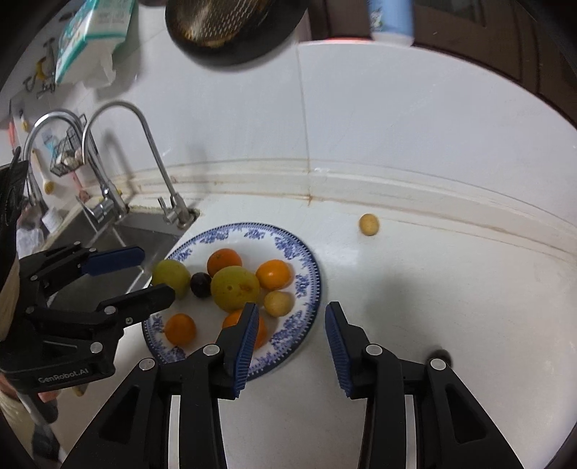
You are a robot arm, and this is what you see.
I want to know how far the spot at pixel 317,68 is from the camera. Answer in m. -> About 0.217 m.
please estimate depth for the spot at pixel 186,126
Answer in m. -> Maybe 0.336 m.
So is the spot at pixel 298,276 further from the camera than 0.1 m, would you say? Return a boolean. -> True
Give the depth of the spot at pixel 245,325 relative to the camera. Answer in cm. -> Somewhere near 9.4 cm.
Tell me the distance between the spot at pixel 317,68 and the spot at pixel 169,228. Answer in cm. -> roughly 37.0 cm
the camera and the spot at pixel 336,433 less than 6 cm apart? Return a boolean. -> False
